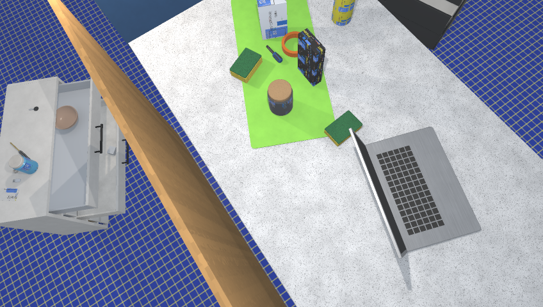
- So is the sponge at (246, 65) further from the camera than 60 centimetres, would you say? Return a boolean.
- True
- So is the box at (310, 57) further from the camera than 50 centimetres, would you say? Return a boolean.
- True
- So is the laptop at (416, 190) further from the camera than 70 centimetres, would you say? Return a boolean.
- True
- So is the surface at (307, 15) further from the camera than 70 centimetres, would you say? Return a boolean.
- True
- So is the surface at (286, 21) further from the camera than 60 centimetres, would you say? Return a boolean.
- True
- So is the surface at (399, 160) further from the camera than 200 centimetres, would you say? Return a boolean.
- False
